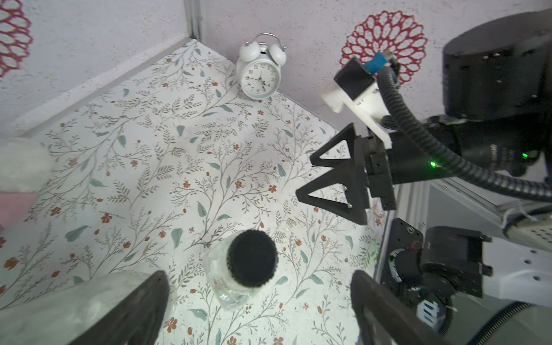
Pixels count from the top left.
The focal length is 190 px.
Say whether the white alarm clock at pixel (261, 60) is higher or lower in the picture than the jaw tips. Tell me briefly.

The white alarm clock at pixel (261, 60) is higher in the picture.

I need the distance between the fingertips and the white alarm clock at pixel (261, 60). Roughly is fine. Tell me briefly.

44 cm.

